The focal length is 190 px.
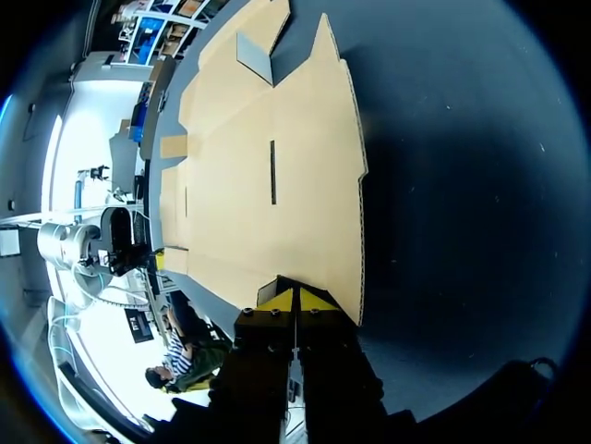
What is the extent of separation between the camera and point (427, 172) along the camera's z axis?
0.220ft

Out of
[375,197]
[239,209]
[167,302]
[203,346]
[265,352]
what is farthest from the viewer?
[167,302]

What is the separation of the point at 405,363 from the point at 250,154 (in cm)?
17.4

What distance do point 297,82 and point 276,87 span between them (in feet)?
0.074

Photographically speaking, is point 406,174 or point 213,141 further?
point 213,141

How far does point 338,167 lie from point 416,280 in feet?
0.209

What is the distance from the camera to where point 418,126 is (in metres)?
0.066

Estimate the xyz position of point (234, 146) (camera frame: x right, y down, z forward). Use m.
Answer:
(-0.056, -0.067, 0.157)

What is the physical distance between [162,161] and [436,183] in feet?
1.789

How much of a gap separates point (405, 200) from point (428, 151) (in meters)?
0.024

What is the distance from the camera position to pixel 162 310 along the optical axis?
160.9 cm

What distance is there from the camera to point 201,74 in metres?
0.234

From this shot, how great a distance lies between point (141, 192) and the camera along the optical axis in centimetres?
103.5

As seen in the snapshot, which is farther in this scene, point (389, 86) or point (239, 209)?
point (239, 209)

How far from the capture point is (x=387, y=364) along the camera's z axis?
0.079 metres

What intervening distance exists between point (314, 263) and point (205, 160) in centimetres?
17.9

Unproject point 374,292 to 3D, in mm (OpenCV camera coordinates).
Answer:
(38, 35, 86)

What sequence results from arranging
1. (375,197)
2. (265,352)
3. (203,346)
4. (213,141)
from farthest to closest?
1. (203,346)
2. (213,141)
3. (375,197)
4. (265,352)

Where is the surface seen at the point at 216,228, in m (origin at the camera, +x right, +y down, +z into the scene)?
(-0.082, 0.006, 0.185)

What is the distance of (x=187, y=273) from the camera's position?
10.11 inches

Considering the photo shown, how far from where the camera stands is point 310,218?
0.341 feet

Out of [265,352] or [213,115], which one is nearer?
[265,352]

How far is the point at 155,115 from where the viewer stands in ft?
4.200
